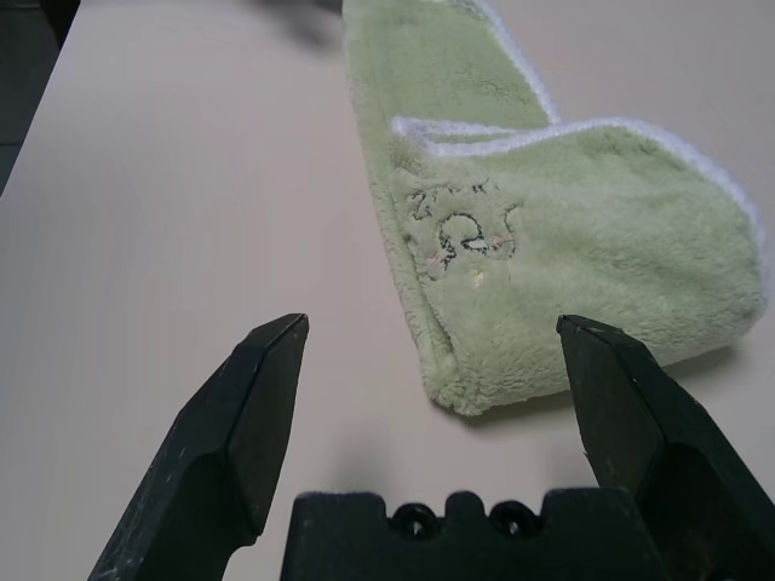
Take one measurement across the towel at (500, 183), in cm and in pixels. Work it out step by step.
Physical span: about 14.3 cm
Edges: (378, 215), (677, 137)
Span in the image = sqrt((677 - 378)^2 + (215 - 137)^2) = 309 px
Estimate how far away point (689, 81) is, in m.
0.367
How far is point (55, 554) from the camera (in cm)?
15.5
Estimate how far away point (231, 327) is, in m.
0.208
